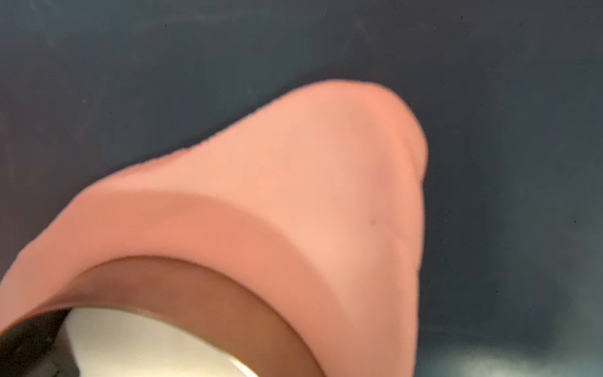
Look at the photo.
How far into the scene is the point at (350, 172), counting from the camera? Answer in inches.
It's roughly 3.4 in from the lens.

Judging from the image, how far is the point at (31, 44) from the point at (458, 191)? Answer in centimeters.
Somewhere around 8.8 cm.

